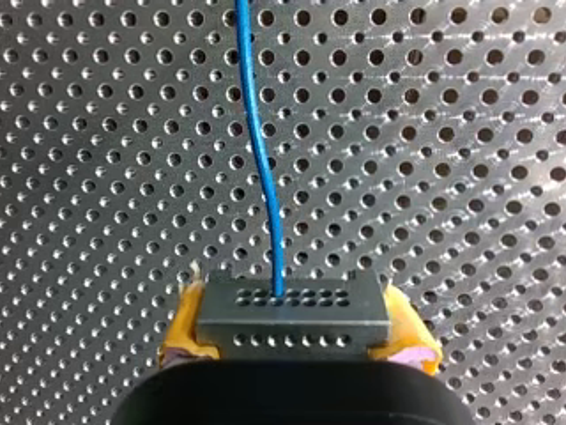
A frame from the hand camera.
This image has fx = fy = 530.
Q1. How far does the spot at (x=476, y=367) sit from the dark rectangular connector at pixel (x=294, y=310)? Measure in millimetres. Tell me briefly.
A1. About 256 millimeters apart.

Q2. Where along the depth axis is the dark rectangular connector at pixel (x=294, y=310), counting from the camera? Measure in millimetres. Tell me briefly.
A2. Roughly 123 millimeters from the viewpoint.

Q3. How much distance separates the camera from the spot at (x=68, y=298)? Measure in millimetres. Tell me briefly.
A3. Close to 381 millimeters.

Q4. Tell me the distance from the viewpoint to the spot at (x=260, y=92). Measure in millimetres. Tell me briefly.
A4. About 307 millimeters.

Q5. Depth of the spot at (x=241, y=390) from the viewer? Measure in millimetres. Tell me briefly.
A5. Its depth is about 83 millimeters.

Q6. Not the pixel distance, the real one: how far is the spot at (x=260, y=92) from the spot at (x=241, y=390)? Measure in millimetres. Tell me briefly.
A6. Estimated: 244 millimeters.

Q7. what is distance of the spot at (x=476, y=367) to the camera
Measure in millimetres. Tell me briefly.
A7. It's 336 millimeters away.

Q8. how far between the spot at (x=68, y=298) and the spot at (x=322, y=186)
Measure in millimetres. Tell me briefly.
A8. I get 203 millimeters.

